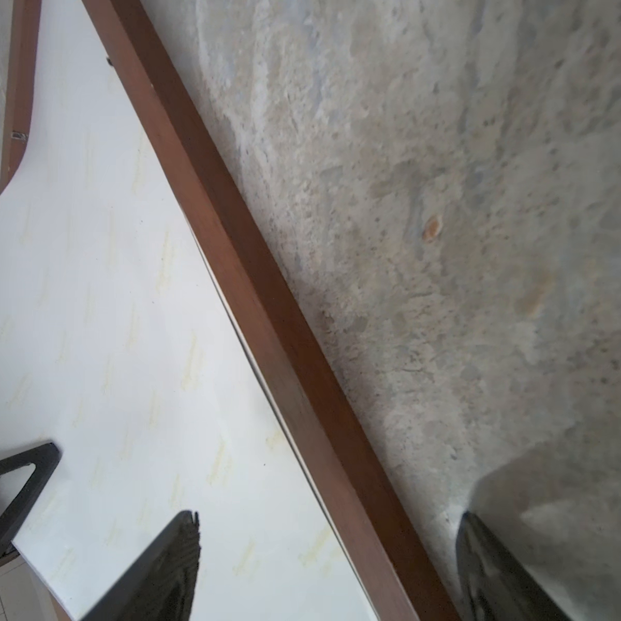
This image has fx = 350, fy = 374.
**Question:** left shift needed to align gripper with the brown backing board seen at [249, 290]? Answer yes or no.
**Answer:** Yes.

**Question:** quick one: wrist camera frame, up or down for the fingers to point at the brown backing board seen at [249, 290]
**Answer:** Up.

**Question:** In the direction the gripper is pointing, how far off is the brown backing board seen at [249, 290], in inches? Roughly is fine.
**Answer:** Around 2 inches.

